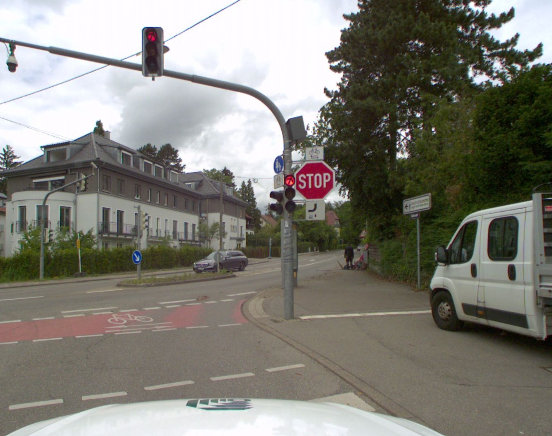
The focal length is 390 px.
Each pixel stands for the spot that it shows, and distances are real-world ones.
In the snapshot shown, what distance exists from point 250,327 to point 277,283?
10340 millimetres

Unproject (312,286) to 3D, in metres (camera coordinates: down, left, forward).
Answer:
(2.64, -1.30, 15.53)

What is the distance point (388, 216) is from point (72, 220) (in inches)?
1089

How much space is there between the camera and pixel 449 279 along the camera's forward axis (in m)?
7.71

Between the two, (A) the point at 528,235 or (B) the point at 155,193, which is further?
(B) the point at 155,193

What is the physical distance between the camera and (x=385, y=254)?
18.6 m

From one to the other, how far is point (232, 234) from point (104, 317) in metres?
55.1

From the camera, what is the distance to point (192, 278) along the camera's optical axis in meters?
18.8

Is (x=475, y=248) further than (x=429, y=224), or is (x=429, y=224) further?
(x=429, y=224)

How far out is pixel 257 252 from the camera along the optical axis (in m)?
56.8

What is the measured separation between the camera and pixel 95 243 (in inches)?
1227

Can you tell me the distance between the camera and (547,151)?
10.1 metres

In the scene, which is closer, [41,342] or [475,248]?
[41,342]

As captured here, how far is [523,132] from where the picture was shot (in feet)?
32.5

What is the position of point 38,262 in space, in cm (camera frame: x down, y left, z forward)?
(284, 1556, 2348)

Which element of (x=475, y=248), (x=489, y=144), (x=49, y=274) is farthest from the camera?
(x=49, y=274)

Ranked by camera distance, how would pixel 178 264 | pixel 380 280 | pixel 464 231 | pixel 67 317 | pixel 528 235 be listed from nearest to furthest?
pixel 528 235 < pixel 464 231 < pixel 67 317 < pixel 380 280 < pixel 178 264

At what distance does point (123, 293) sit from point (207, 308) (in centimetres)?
485

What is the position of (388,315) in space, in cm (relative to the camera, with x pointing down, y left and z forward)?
(219, -243, 923)

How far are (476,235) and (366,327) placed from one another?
8.20 feet

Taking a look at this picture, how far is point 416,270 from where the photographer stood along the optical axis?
614 inches

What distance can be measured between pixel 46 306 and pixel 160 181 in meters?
34.4

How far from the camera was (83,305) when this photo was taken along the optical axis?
10254 millimetres
